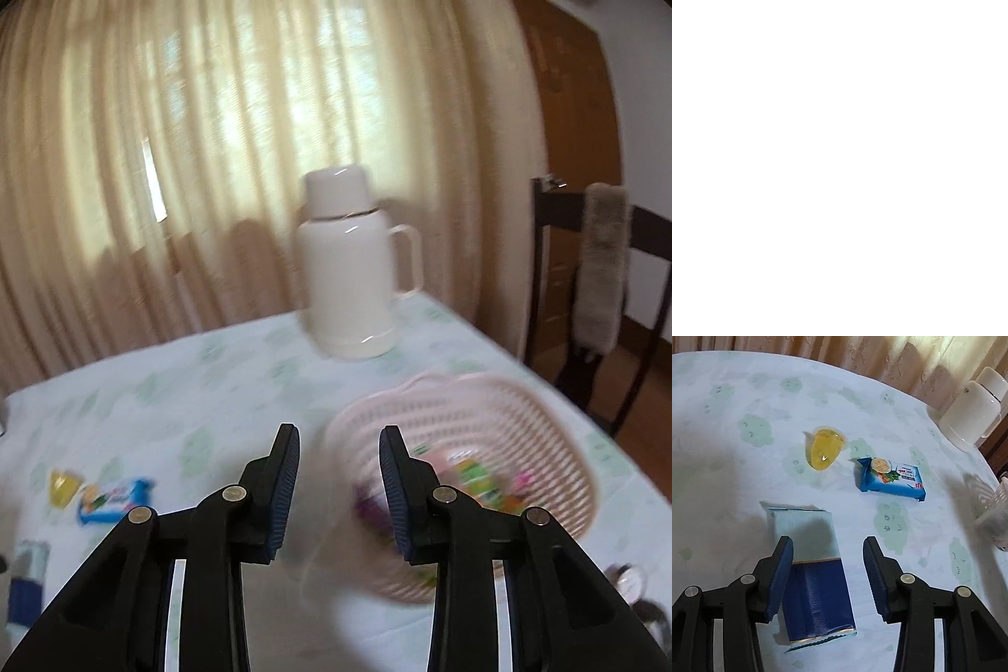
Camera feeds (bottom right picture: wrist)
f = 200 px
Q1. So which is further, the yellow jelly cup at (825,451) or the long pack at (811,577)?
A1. The yellow jelly cup.

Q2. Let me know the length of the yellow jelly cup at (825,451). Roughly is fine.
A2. 0.05 meters.

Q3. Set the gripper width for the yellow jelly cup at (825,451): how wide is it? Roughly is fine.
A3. 0.03 meters.

